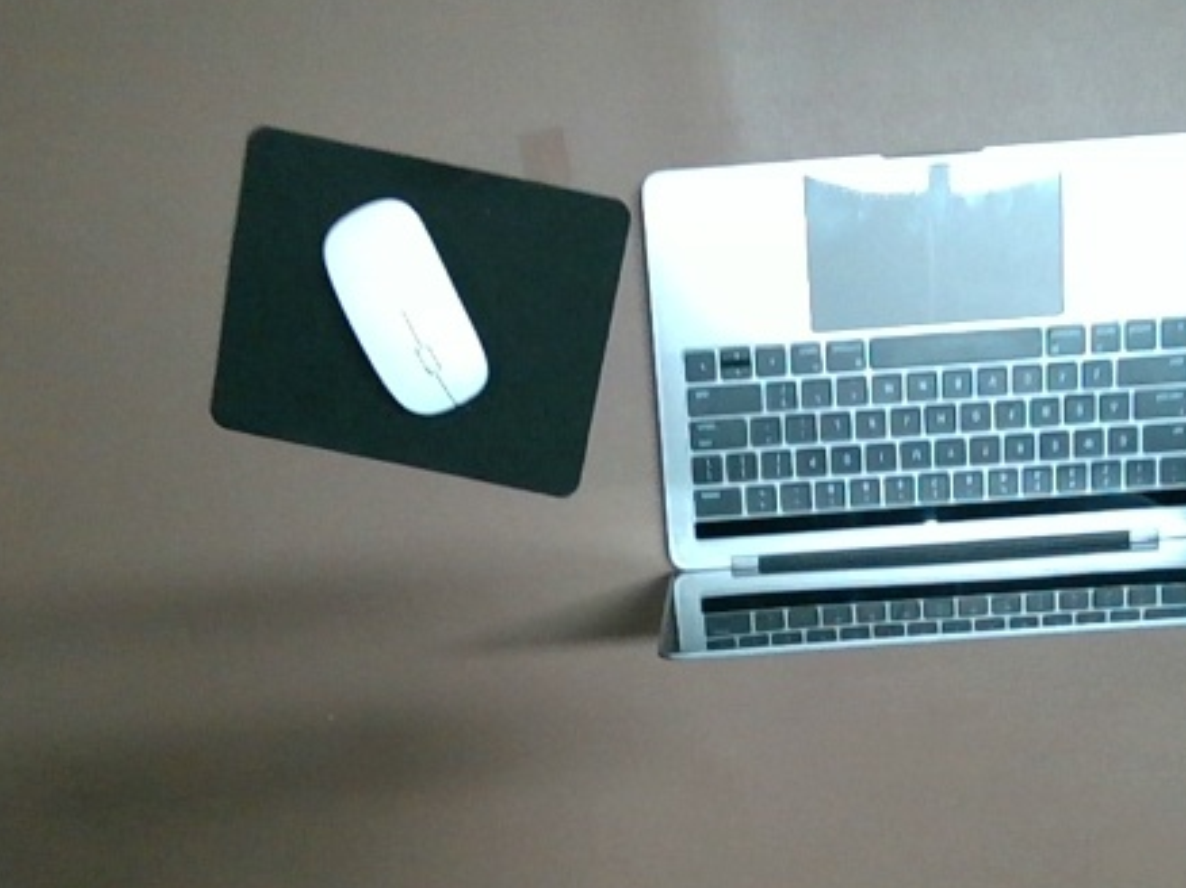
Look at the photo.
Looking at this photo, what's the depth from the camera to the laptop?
about 22.0 in
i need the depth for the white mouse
about 21.2 in
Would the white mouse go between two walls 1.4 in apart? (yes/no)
no
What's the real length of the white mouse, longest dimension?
about 4.4 in
